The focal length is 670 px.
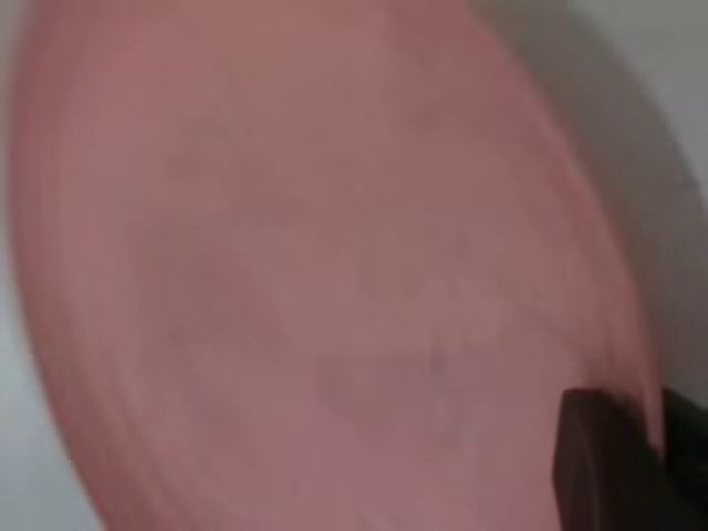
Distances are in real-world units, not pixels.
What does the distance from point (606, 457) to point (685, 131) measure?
6.0 centimetres

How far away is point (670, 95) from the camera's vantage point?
12.0cm

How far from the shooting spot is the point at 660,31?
0.12 metres

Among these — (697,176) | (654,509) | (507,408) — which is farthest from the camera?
(507,408)

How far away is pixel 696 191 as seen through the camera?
118mm

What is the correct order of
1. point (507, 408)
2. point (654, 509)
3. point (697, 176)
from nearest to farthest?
1. point (654, 509)
2. point (697, 176)
3. point (507, 408)

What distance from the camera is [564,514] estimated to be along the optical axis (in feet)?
0.39

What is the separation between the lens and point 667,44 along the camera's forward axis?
119 mm

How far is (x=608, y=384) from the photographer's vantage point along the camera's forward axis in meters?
0.13

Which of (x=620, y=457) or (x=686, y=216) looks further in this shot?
(x=686, y=216)

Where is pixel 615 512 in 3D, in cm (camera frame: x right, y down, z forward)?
(3.4, 3.1, 8.6)

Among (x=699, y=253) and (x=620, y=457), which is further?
(x=699, y=253)

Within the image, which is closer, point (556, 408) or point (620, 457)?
point (620, 457)

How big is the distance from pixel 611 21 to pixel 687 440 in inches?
2.95

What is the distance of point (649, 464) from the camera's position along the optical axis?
9.8cm

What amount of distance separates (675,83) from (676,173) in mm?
16

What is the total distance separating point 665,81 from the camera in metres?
0.12

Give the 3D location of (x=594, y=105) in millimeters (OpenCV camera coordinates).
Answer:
(45, -31, 125)

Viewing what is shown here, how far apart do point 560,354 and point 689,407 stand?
24 millimetres

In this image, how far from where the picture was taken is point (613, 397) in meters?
0.13

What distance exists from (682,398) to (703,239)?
0.03m

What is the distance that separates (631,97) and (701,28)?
0.61 inches

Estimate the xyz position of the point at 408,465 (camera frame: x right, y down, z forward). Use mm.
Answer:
(14, 45, 158)
